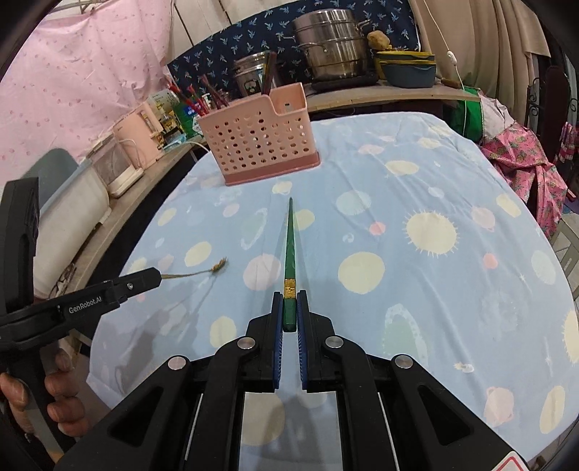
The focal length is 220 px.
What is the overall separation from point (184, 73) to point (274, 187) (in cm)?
131.3

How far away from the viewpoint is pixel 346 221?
25.9 cm

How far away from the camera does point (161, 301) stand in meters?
0.260

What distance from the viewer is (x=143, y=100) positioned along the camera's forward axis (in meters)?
0.872

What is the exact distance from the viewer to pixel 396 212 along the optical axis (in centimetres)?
24.4

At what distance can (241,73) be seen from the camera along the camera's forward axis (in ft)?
2.560

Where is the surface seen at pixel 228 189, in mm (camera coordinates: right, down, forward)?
(-116, -100, 399)

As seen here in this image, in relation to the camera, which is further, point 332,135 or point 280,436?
point 332,135

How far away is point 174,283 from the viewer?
276 millimetres

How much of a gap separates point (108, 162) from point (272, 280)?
0.913 m

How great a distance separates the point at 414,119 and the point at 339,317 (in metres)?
0.514

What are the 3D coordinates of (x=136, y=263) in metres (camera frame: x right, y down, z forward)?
(-0.286, 0.037, 0.342)

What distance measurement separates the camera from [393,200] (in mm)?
258

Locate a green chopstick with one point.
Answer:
(289, 249)

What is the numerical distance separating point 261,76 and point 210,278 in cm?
92.8

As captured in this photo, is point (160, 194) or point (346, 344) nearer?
point (346, 344)

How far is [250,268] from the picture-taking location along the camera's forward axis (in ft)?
0.838

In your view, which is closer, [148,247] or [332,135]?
[148,247]
